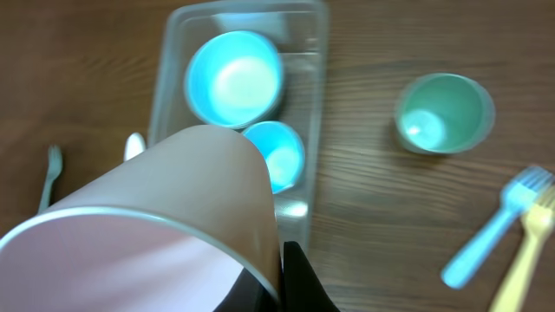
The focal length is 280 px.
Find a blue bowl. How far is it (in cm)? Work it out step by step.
Position in the image: (234, 74)
Opposite edges: (185, 79), (283, 79)
Apparent size = 283 - 185 = 98 px
Physical size: about 12.3 cm
Distance = focal length * physical size / apparent size = 280 * 12.3 / 98 = 35.1 cm
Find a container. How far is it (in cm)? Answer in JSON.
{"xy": [290, 22], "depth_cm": 32.7}
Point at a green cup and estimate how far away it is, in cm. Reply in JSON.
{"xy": [446, 108], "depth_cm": 31.1}
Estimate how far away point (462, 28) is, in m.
0.346
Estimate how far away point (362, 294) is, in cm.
33.4
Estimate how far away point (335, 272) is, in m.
0.344
